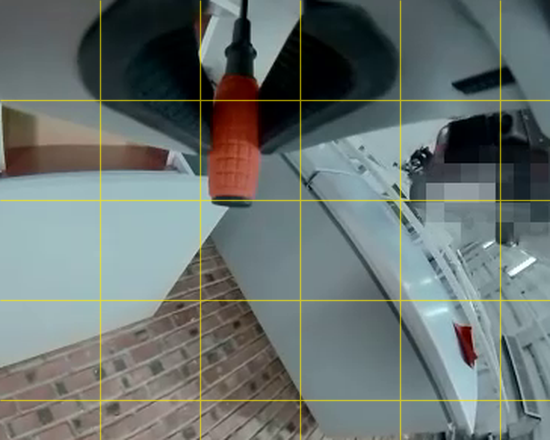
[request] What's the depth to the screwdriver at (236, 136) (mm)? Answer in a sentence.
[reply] The estimated depth of the screwdriver at (236, 136) from the camera is 105 millimetres.
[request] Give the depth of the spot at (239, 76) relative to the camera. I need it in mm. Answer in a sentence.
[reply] The camera is separated from the spot at (239, 76) by 112 millimetres.
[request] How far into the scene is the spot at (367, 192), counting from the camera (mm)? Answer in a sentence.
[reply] In this image, the depth of the spot at (367, 192) is roughly 885 millimetres.
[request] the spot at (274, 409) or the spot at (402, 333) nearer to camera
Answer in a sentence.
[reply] Of the spot at (274, 409) and the spot at (402, 333), the one in front from the camera's view is the spot at (402, 333).
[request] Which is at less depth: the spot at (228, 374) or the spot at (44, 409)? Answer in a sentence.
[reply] Weighing the spot at (228, 374) against the spot at (44, 409) for camera distance, the nearer is the spot at (44, 409).
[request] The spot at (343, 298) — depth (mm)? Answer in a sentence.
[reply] The spot at (343, 298) has a depth from the camera of 631 millimetres.
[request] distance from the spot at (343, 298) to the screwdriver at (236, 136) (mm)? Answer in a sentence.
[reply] The actual distance between the spot at (343, 298) and the screwdriver at (236, 136) is close to 627 millimetres.
